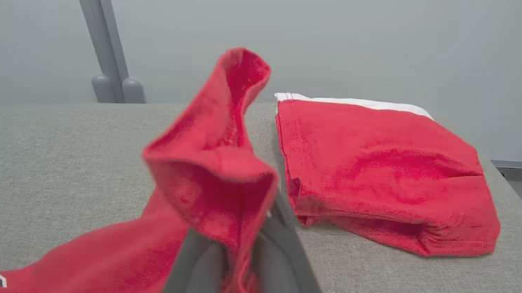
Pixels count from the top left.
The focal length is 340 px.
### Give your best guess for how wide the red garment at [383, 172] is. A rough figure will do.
I'd put it at 15 cm.

